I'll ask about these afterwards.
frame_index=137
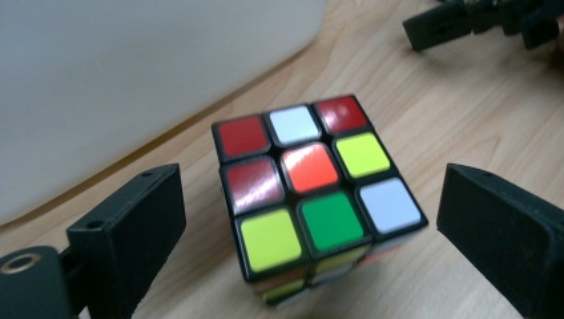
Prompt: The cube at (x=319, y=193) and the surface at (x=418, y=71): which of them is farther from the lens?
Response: That's the surface at (x=418, y=71).

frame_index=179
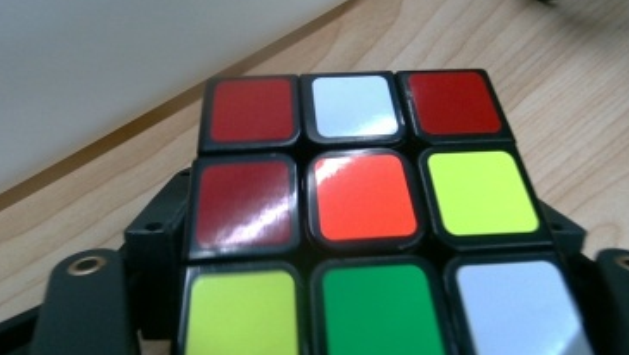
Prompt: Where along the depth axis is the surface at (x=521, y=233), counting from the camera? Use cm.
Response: I'd say 6.6 cm.

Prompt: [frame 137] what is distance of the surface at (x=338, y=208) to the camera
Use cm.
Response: Roughly 8.5 cm from the viewpoint.

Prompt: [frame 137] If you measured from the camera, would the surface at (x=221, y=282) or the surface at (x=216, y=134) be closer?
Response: The surface at (x=216, y=134) is closer to the camera.

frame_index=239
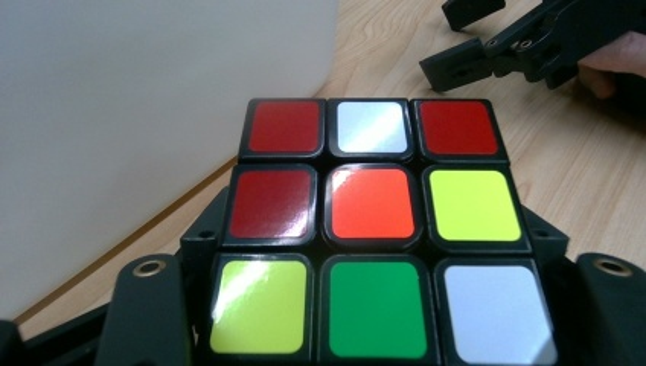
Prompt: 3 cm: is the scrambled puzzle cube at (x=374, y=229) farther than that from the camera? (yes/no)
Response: Yes.

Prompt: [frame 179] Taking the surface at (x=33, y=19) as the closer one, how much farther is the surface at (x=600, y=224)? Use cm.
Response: by 3.5 cm

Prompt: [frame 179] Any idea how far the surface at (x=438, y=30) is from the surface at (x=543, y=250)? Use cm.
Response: I get 12.6 cm.

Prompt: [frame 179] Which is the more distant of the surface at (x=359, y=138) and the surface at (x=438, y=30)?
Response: The farther one is the surface at (x=438, y=30).

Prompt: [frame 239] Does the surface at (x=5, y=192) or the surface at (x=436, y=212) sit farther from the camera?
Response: That's the surface at (x=5, y=192).

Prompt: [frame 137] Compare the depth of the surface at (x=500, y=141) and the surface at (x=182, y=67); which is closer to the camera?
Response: The surface at (x=182, y=67) is closest.

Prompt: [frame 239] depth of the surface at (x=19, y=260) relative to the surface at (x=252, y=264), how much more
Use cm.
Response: Estimated 4.9 cm.

